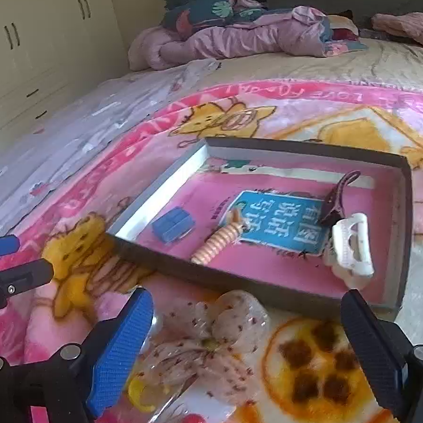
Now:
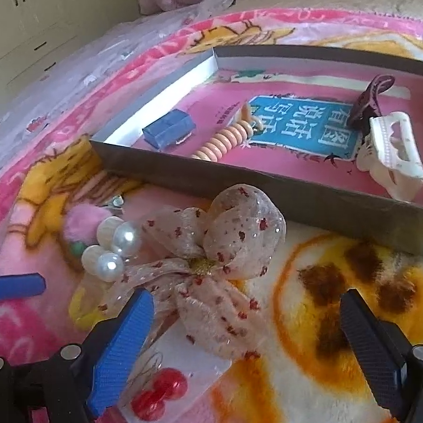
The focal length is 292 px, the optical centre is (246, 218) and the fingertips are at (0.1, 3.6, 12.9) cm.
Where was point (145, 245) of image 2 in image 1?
[166, 328]
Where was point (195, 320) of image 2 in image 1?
[211, 382]
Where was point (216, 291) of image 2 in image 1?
[224, 363]
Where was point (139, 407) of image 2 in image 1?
out of view
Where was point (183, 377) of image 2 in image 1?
[202, 419]
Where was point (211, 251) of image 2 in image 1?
[218, 335]
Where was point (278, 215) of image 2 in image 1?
[263, 313]
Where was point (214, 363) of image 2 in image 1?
[224, 409]
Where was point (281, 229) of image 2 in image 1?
[266, 322]
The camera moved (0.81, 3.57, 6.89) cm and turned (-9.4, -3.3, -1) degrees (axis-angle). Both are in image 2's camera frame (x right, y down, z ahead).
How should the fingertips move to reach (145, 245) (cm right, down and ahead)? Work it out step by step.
In image 1: (166, 328)
Lens distortion: too large to triangulate
Depth by eye ≈ 17.4 cm
Right of the camera ≈ -6.3 cm
Down from the camera ≈ 1.7 cm
From the fingertips = (right, down, depth) - fingertips = (-6.3, 1.7, 17.4) - (0.1, 3.6, 12.9) = (-6.4, -1.9, 4.5) cm
Between the fingers? no
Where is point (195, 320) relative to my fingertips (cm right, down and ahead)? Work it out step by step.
In image 1: (211, 382)
Lens distortion: too large to triangulate
Depth by eye ≈ 12.3 cm
Right of the camera ≈ -2.2 cm
Down from the camera ≈ 4.6 cm
From the fingertips = (right, down, depth) - fingertips = (-2.2, 4.6, 12.3) - (0.1, 3.6, 12.9) = (-2.3, 1.0, -0.6) cm
Between the fingers? maybe
